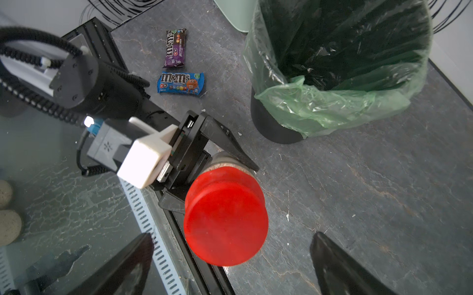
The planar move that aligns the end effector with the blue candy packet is 0.127 m to the left and 0.031 m up.
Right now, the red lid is 0.025 m from the gripper tips.
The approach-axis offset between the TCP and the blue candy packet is 0.410 m.
